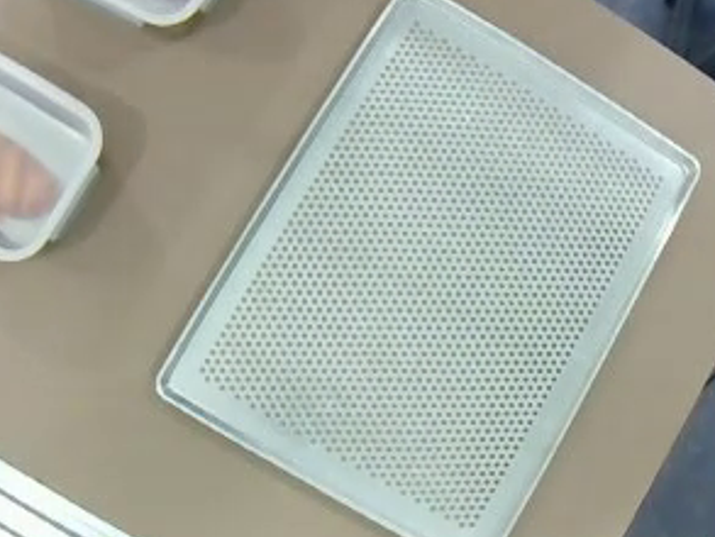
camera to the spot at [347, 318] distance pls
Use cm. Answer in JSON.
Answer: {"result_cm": 70.5}
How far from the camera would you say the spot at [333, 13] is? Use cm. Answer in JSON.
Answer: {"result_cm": 73.2}
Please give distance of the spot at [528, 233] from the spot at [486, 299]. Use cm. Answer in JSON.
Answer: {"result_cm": 6.6}
